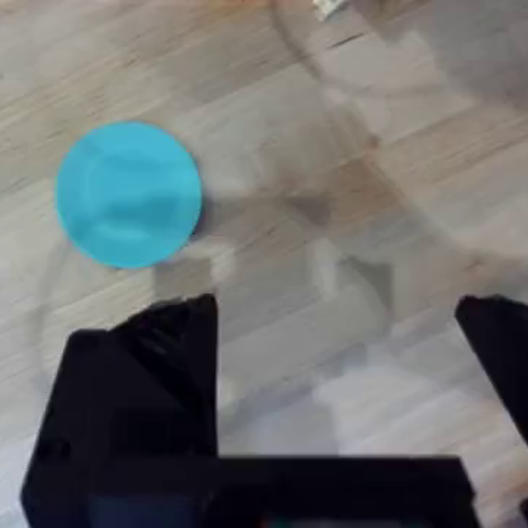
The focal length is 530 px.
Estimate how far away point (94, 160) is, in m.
0.420
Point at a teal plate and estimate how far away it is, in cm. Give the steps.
Pixel: (128, 192)
Edge pixels: (128, 122), (128, 269)
Size in the image = 269 - 122 = 147 px
True size: about 11.5 cm
Distance from the camera = focal length * true size / size in the image = 530 * 11.5 / 147 = 41.5 cm
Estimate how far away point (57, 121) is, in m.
0.425
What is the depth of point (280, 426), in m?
0.436
